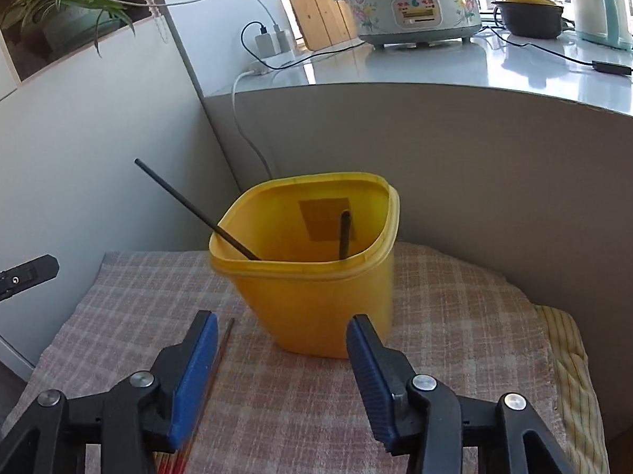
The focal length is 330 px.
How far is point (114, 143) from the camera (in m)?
0.52
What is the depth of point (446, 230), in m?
0.37
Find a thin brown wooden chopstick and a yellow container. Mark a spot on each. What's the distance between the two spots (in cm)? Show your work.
Thin brown wooden chopstick: at (180, 462), depth ≈ 23.6 cm
Yellow container: at (303, 293), depth ≈ 22.0 cm
Gap across the image ≈ 20.3 cm
Depth gap = 23.6 − 22.0 = 1.6 cm
Distance = √(gap across the image² + depth gap²) = √(20.3² + 1.6²) = 20.4 cm
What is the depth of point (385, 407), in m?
0.07
